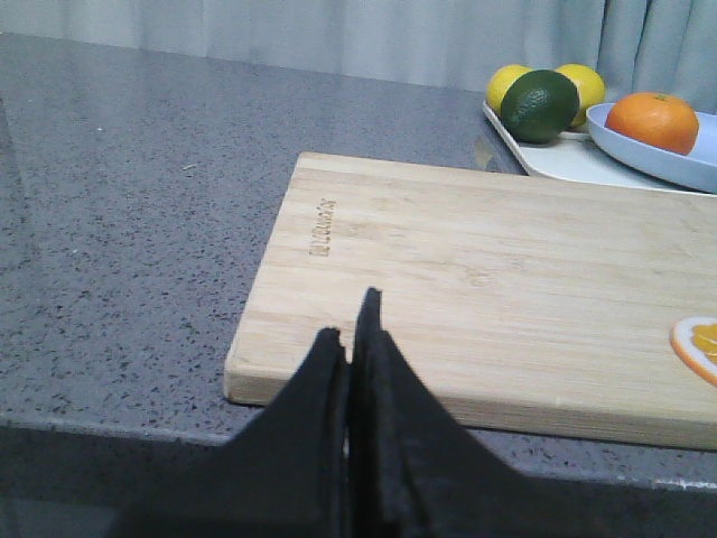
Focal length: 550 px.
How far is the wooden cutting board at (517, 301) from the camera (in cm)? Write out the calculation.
True size ≈ 19.6 cm
Edges: (257, 276), (679, 318)
Size in pixels = √((679 − 257)² + (318 − 276)²) = 424 px
Distance from the camera = focal length × true size ÷ size in pixels = 550 × 19.6 ÷ 424 = 25.4 cm
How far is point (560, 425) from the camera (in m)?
0.201
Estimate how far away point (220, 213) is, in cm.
33.8
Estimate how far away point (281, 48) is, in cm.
74.5
